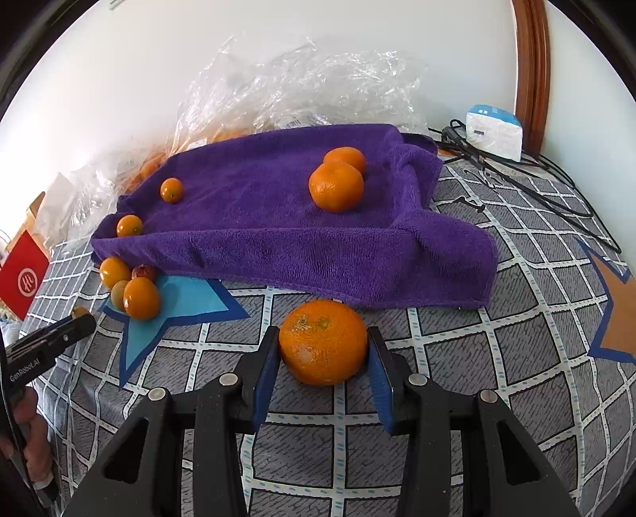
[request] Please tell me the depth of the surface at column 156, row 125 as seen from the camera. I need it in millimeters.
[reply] I'd say 370 millimetres.
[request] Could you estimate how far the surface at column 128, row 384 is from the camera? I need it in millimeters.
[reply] I'd estimate 113 millimetres.
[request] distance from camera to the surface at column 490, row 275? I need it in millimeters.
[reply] Depth: 117 millimetres.
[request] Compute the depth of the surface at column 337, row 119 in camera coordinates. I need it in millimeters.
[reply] The camera is 288 millimetres from the surface at column 337, row 119.
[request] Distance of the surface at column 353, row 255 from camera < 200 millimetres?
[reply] Yes.
